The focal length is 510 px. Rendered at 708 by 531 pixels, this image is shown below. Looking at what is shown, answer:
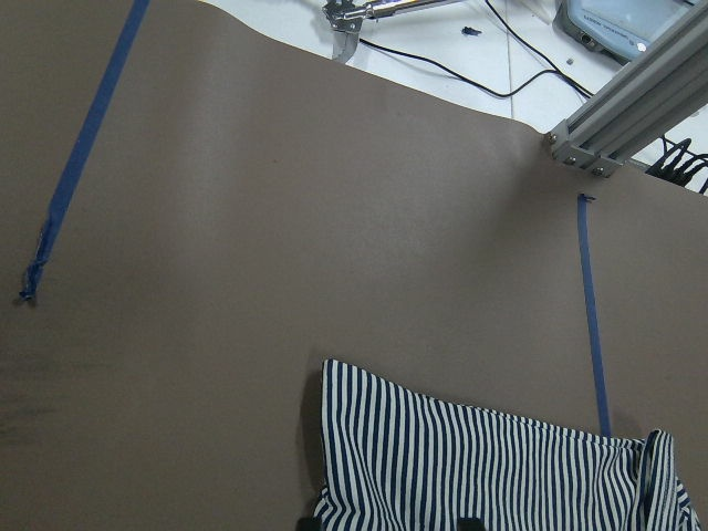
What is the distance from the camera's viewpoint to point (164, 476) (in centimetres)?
27.6

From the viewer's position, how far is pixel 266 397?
1.020 ft

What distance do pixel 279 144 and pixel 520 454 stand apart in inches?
11.02

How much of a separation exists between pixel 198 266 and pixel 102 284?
56mm

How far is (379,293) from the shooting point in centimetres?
36.6

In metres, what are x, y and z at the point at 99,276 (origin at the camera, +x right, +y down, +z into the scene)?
(-0.151, 0.004, 0.304)

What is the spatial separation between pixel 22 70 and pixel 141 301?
0.178m

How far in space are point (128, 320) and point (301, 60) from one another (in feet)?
0.828

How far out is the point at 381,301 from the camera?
363mm

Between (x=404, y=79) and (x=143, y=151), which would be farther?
(x=404, y=79)

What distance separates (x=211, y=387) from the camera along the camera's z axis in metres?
0.302

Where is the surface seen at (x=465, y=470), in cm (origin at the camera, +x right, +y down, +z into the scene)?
(7.2, 13.1, 33.4)

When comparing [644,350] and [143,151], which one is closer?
[143,151]

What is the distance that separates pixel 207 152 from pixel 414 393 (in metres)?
0.219

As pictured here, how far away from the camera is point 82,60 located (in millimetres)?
354

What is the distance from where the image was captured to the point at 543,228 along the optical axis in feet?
1.462

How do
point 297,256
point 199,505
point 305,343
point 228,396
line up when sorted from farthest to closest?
point 297,256 → point 305,343 → point 228,396 → point 199,505

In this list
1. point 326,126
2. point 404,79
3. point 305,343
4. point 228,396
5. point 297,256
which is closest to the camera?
point 228,396

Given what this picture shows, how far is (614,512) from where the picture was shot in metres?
0.361

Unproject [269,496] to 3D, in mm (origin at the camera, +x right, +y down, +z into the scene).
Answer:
(-48, 129, 291)

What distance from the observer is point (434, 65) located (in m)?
0.642

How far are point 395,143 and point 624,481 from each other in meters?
0.310

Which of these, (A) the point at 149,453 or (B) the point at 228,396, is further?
(B) the point at 228,396
